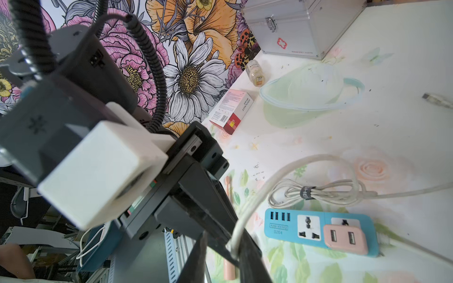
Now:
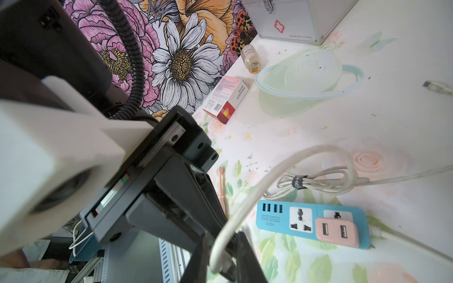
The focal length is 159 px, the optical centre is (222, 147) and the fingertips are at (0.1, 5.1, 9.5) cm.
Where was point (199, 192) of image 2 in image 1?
[216, 194]
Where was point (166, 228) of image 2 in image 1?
[189, 226]
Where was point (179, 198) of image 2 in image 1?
[200, 199]
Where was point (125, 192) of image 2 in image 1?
[153, 195]
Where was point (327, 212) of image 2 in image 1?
[334, 219]
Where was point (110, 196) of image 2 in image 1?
[139, 199]
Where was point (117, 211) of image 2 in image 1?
[147, 212]
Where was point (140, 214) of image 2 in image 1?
[167, 214]
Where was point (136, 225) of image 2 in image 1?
[163, 224]
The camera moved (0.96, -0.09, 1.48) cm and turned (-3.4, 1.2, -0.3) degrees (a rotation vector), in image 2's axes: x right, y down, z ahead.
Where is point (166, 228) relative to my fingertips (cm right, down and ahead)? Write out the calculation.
In image 1: (189, 226)
Lens distortion: small
With the camera's turn undone = (189, 226) rotated by (3.4, -1.2, 0.3) degrees = (186, 215)
Shift in x = 186 - 166 = 20 px
Pixels from centre = 186 - 222 = -36 px
Depth = (focal length · move right - pixels from centre · move ahead) / shift = (159 · 0.96 - (-36) · 1.48) / 20 = (152.64 - (-53.28)) / 20 = 205.92 / 20 = 10.3 cm
Right of the camera ≈ -3.6 cm
Down from the camera ≈ 4.9 cm
Offset = (right, down, depth) - fingertips = (-3.6, 4.9, 10.3) - (0.1, 5.1, 9.5) = (-3.7, -0.2, 0.8) cm
Between the fingers? maybe
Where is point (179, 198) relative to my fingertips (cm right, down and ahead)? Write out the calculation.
In image 1: (200, 199)
Lens distortion: small
With the camera's turn undone = (200, 199) rotated by (3.4, -1.2, 0.3) degrees = (197, 189)
Shift in x = 197 - 179 = 18 px
Pixels from centre = 197 - 222 = -25 px
Depth = (focal length · move right - pixels from centre · move ahead) / shift = (159 · 0.96 - (-25) · 1.48) / 18 = (152.64 - (-37)) / 18 = 189.64 / 18 = 10.5 cm
Right of the camera ≈ -2.8 cm
Down from the camera ≈ 3.2 cm
Offset = (right, down, depth) - fingertips = (-2.8, 3.2, 10.5) - (0.1, 5.1, 9.5) = (-2.9, -1.9, 1.0) cm
Between the fingers? no
